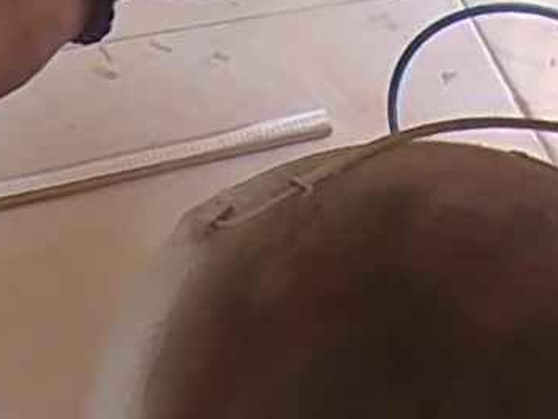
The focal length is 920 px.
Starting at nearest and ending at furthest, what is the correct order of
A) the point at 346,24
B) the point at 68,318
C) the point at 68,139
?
the point at 68,318 < the point at 68,139 < the point at 346,24

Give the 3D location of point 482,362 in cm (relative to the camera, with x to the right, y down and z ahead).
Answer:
(8.8, 6.6, 40.3)

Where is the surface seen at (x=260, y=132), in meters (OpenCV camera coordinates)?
(-0.011, -0.046, 0.550)

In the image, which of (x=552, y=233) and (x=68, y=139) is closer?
(x=552, y=233)

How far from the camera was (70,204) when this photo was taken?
523 millimetres

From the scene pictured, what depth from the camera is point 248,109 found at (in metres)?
0.563

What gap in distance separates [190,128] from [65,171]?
0.262 ft

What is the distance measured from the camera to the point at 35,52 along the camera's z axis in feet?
0.994

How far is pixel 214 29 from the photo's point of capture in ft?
1.972

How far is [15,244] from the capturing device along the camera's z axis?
20.06 inches

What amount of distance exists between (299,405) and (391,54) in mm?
289

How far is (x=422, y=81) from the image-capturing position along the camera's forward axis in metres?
0.593

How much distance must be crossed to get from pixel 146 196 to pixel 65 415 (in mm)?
134

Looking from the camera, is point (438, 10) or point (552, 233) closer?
point (552, 233)

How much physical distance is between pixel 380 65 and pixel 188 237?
0.977 ft

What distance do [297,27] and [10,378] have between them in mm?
288

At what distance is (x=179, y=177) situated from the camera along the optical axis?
0.538 meters

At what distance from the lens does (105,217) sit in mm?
524

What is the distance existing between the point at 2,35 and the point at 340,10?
0.359 metres

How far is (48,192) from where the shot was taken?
522 millimetres

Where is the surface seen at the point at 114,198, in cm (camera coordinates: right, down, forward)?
(-9.5, -0.6, 52.9)

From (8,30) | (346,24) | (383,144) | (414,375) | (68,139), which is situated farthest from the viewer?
(346,24)

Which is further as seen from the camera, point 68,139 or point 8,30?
point 68,139
